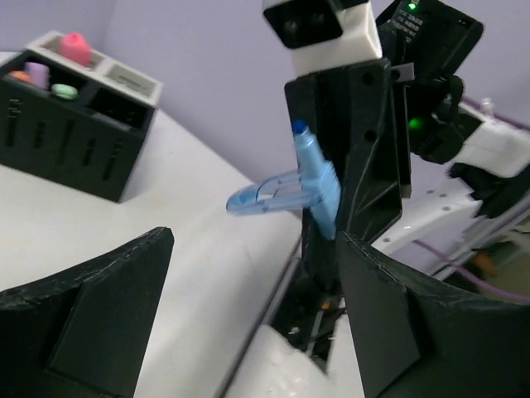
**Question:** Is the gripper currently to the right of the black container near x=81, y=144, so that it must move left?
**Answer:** Yep.

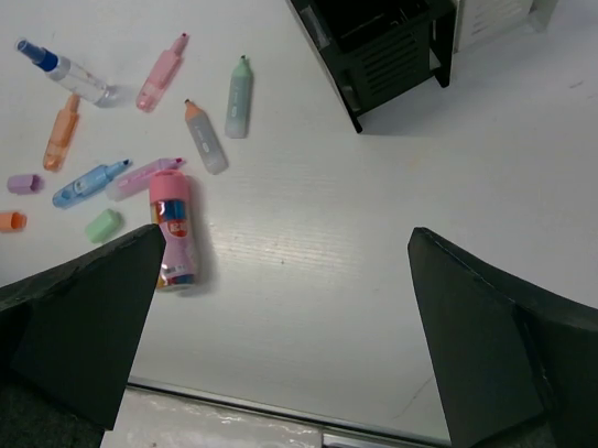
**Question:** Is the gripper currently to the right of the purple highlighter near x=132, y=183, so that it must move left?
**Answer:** Yep.

